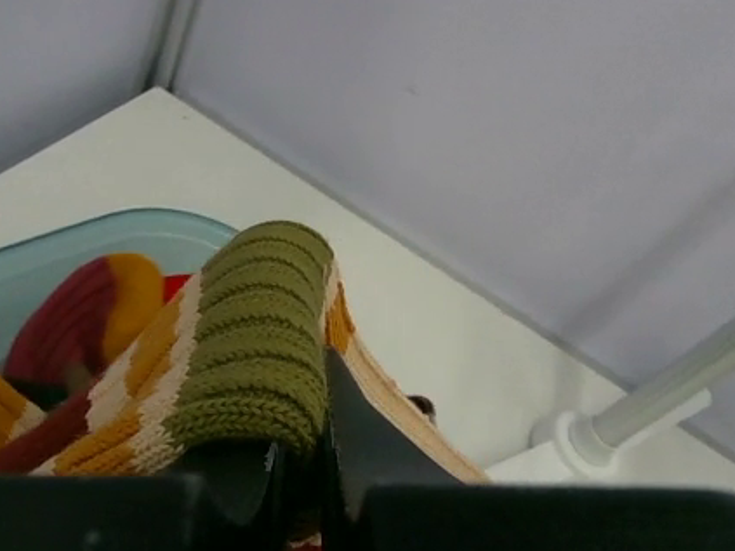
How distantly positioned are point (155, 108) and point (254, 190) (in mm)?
116

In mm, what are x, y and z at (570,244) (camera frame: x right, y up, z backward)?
(170, 26, -586)

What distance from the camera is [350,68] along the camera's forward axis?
567 mm

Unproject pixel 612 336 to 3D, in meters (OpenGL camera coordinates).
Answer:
(0.216, -0.054, -0.620)

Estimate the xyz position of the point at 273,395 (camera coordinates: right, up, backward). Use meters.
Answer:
(-0.013, -0.017, -0.097)

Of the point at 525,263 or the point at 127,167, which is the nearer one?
the point at 127,167

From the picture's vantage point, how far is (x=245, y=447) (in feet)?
0.29

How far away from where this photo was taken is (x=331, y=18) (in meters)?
0.55

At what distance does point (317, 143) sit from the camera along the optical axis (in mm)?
614

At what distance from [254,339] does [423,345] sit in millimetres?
428

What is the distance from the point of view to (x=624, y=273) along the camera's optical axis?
58.5cm

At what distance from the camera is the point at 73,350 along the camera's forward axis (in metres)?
0.29

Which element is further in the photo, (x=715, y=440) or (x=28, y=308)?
(x=715, y=440)

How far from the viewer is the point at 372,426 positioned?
9.8 centimetres

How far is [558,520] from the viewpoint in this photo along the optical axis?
0.111 ft

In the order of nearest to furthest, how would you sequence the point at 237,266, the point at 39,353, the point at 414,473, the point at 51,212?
the point at 414,473
the point at 237,266
the point at 39,353
the point at 51,212

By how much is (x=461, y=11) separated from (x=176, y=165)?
0.25m

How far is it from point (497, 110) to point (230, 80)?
0.781ft

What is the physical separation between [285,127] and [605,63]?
0.27m

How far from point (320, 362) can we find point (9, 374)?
20.8cm

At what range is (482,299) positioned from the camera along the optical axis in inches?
23.63

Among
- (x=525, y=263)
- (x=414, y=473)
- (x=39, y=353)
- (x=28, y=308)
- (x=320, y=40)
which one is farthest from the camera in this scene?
(x=525, y=263)

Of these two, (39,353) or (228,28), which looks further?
(228,28)
